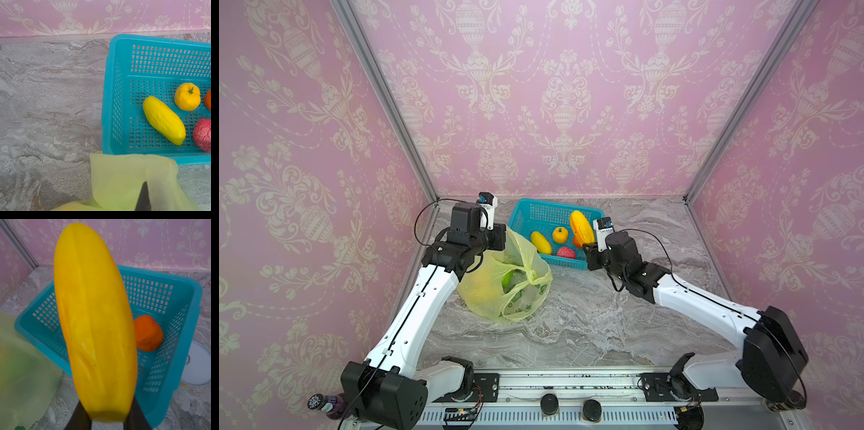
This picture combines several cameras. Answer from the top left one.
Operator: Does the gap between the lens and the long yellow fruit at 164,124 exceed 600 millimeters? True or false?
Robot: False
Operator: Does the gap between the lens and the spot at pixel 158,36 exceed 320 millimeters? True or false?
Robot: True
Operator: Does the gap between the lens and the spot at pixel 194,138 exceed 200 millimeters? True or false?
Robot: True
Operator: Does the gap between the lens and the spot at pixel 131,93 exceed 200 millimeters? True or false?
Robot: True
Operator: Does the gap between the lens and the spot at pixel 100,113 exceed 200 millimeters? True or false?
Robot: True
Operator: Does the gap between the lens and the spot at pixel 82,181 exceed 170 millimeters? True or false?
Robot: True
